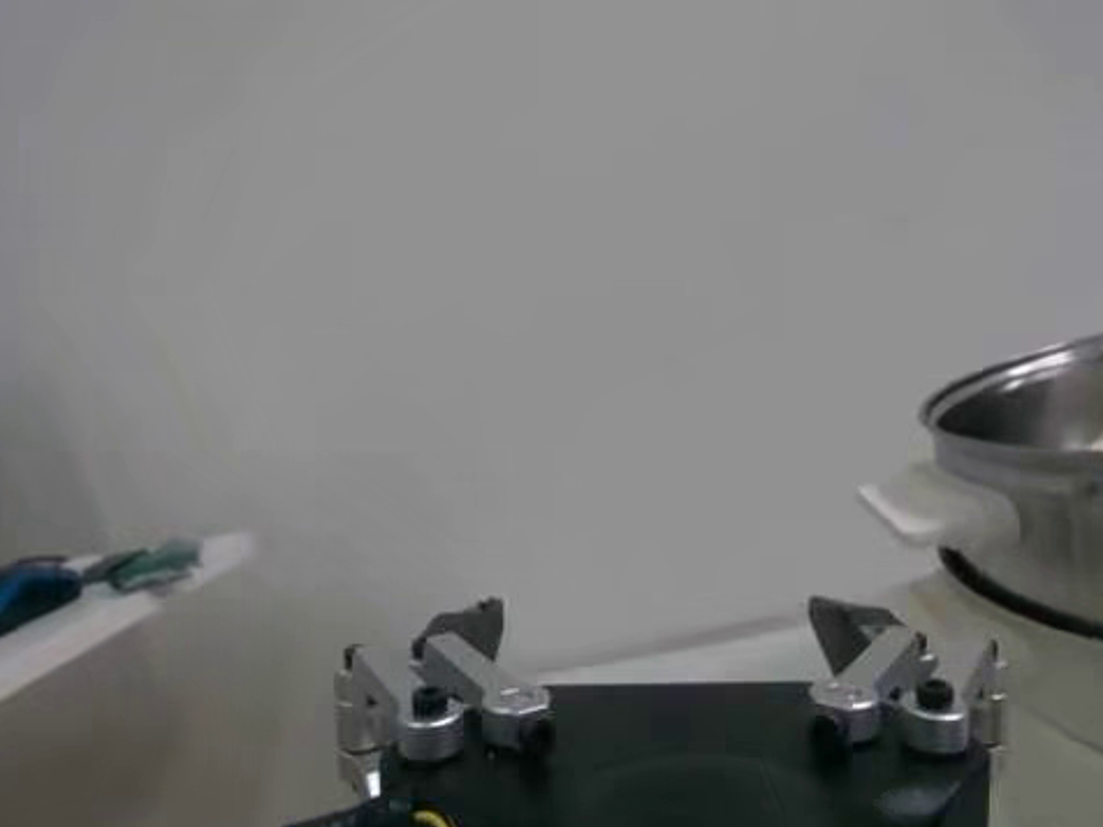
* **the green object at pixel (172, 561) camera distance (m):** 0.522
